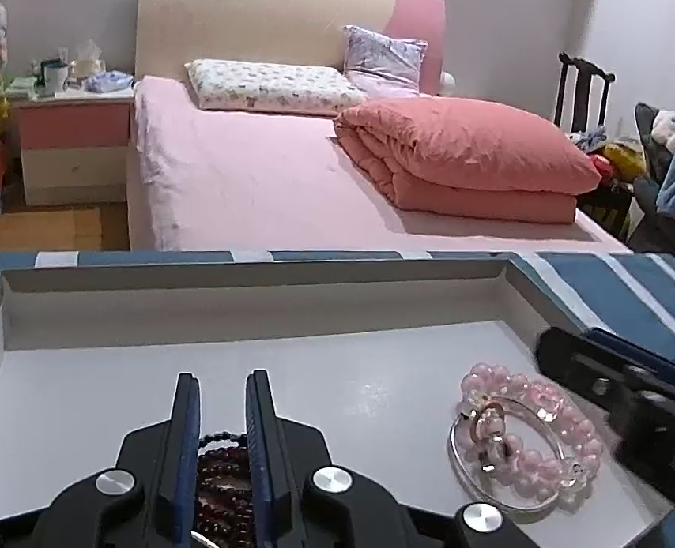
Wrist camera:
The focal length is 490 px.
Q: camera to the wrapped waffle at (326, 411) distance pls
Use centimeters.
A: I can't tell, because I don't see any wrapped waffle.
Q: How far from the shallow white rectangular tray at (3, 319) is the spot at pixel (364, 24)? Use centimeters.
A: roughly 225.1 cm
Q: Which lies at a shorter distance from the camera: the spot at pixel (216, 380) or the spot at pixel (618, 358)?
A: the spot at pixel (618, 358)
